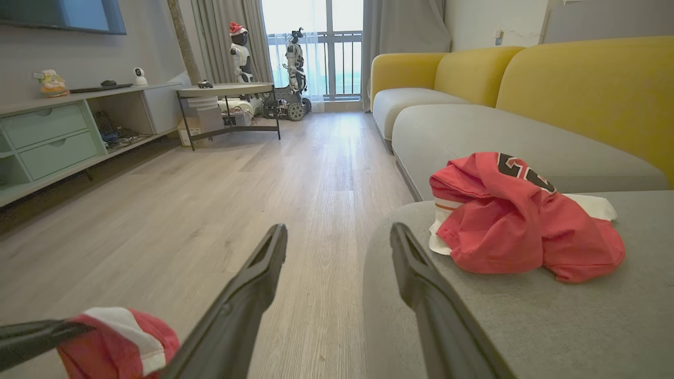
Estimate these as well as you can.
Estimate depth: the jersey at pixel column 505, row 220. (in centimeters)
~26.5 centimeters.
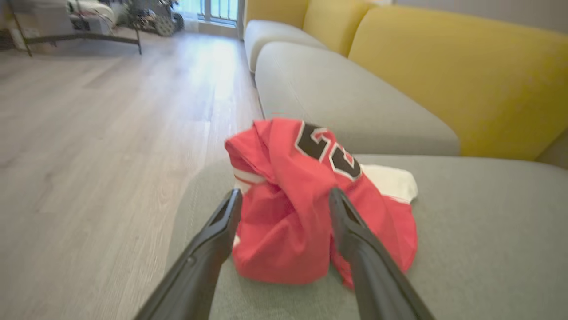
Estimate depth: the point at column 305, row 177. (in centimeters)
~16.1 centimeters.
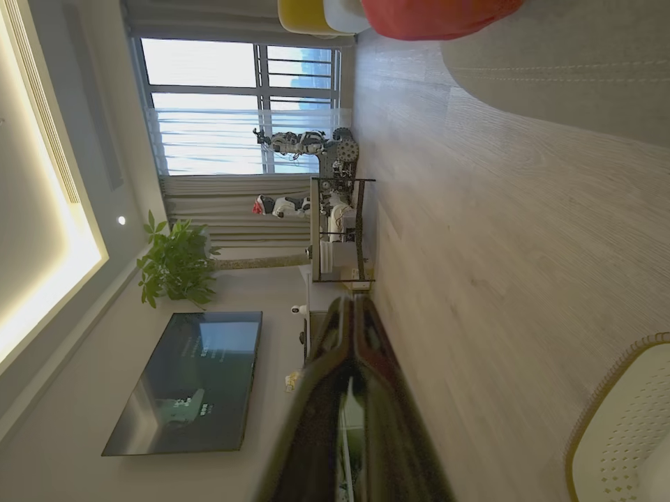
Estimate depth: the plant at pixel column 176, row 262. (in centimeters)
~349.5 centimeters.
